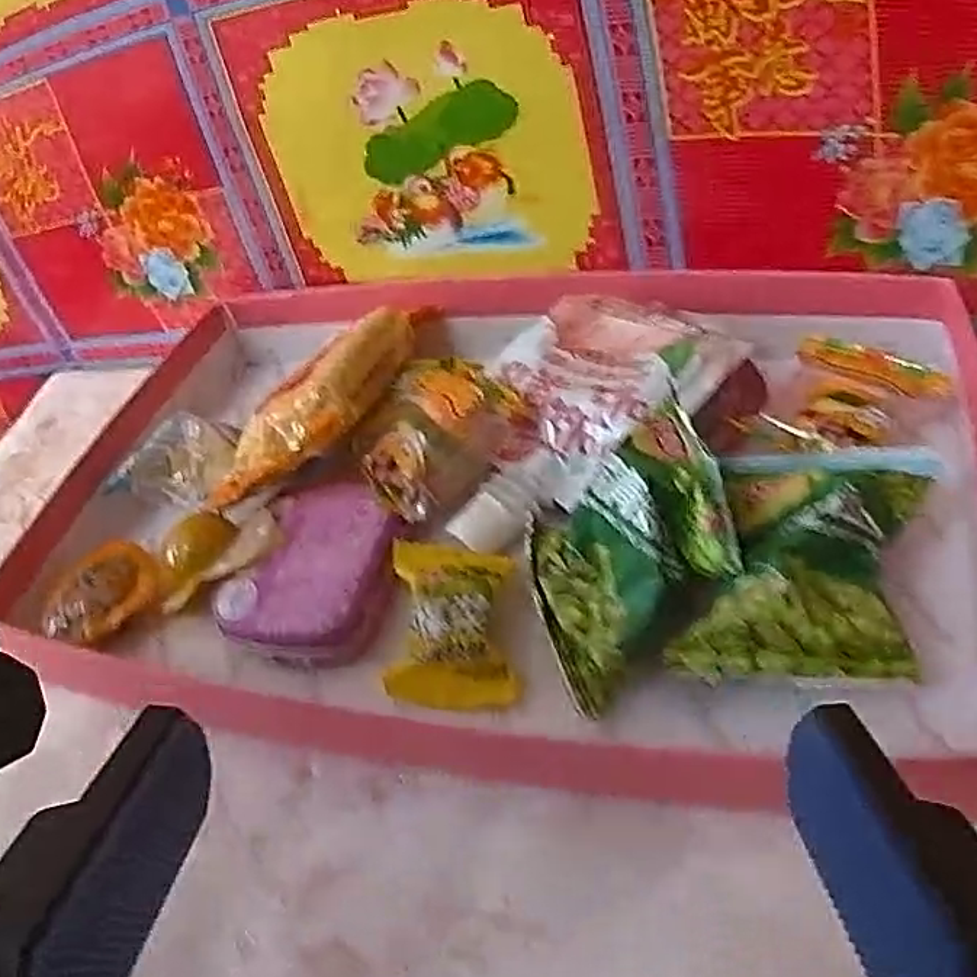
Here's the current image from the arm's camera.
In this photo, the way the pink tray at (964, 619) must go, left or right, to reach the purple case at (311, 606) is left.
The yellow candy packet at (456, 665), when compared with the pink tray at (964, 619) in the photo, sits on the left.
